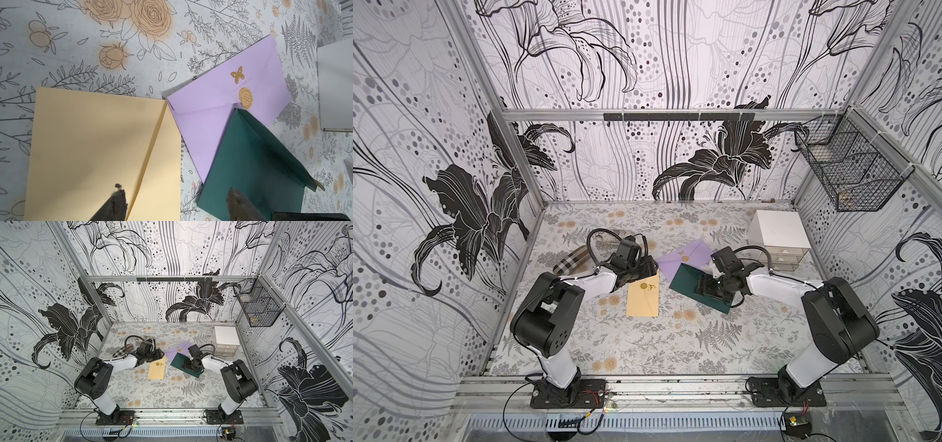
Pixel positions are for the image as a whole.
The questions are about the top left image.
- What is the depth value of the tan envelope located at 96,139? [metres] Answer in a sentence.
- The distance from the camera to the tan envelope located at 96,139 is 0.117 metres.
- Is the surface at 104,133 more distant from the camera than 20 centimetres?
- No
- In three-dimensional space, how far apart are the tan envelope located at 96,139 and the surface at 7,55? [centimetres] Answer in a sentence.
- The Euclidean distance from the tan envelope located at 96,139 to the surface at 7,55 measures 7.0 centimetres.
